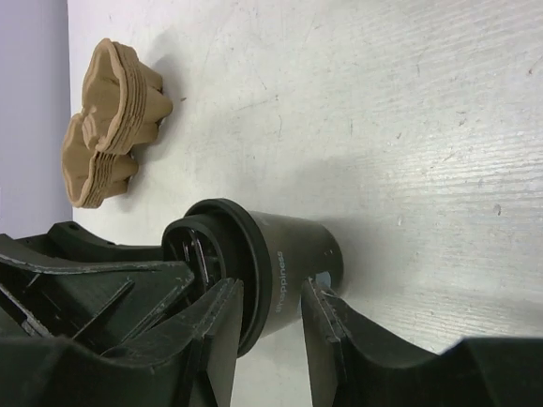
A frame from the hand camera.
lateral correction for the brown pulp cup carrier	left
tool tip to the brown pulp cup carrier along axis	0.24 m
